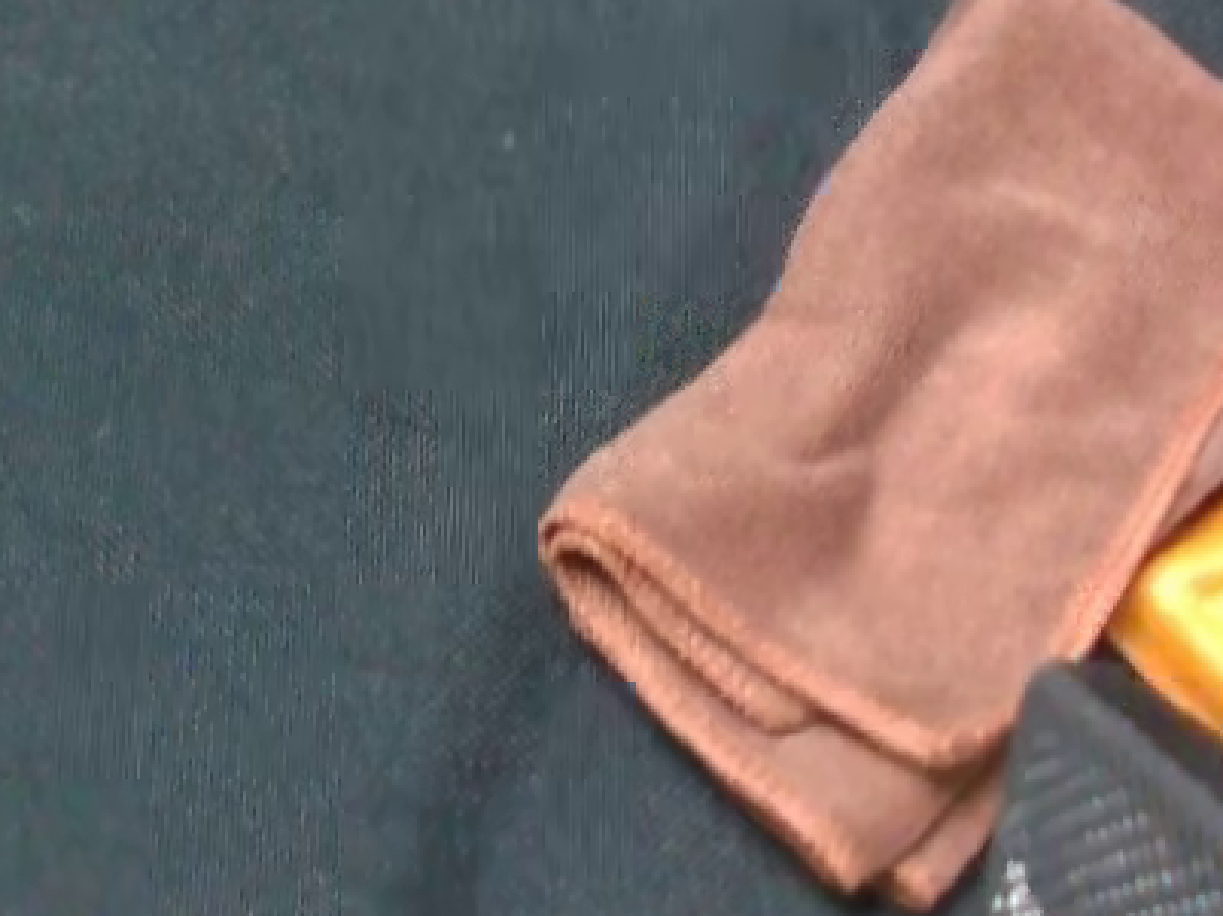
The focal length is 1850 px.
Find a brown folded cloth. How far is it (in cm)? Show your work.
Location: (968, 436)
Opposite edges: (703, 759), (1214, 77)
Span in the image = √((1214 − 703)² + (759 − 77)²) = 852 px
Real span ≈ 16.4 cm
Distance from the camera = focal length × real span ÷ span in the image = 1850 × 16.4 ÷ 852 = 35.6 cm
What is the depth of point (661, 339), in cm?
37.0
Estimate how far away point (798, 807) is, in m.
0.315
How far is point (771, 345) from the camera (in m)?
0.346
